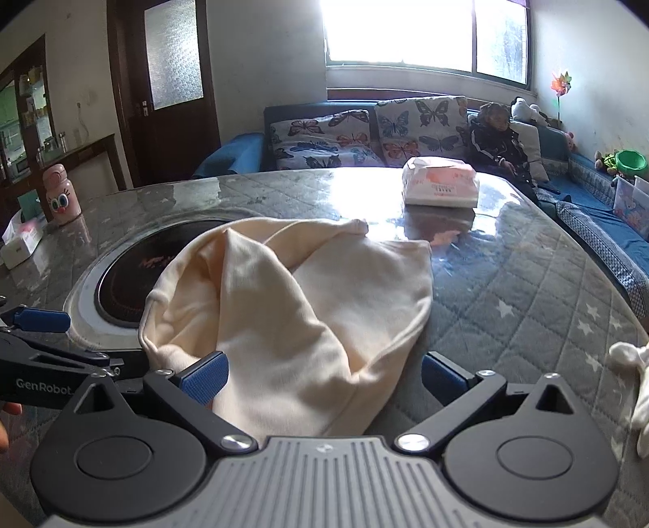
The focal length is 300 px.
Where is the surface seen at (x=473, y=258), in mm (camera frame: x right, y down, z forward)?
(177, -26, 326)

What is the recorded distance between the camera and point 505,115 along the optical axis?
1.426 m

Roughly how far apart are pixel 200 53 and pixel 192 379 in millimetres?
2337

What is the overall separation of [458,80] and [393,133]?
122.1 centimetres

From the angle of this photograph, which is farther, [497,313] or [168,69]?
[168,69]

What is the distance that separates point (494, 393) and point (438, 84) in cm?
278.6

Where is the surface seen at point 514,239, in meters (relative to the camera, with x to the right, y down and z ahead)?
(0.267, -0.059, 0.361)

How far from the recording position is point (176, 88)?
6.075ft

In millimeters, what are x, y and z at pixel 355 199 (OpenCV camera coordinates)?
(49, -131, 470)

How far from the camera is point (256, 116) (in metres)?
1.780

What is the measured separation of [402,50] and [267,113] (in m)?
1.457

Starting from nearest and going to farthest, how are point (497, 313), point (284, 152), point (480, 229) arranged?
1. point (497, 313)
2. point (480, 229)
3. point (284, 152)

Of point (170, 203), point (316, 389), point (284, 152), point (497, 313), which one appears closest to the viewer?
point (316, 389)

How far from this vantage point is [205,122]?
6.221 feet

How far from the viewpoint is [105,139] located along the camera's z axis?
1690 mm

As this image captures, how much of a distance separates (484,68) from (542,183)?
1477 millimetres

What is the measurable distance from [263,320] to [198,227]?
278 mm

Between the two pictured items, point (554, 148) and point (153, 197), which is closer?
point (153, 197)

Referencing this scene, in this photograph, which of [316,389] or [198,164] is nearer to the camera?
[316,389]

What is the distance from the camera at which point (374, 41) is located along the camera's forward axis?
6.460 feet

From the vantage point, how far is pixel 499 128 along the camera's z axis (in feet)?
4.772

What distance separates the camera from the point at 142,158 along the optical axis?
2033 millimetres

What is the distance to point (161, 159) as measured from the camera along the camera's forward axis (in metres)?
2.056
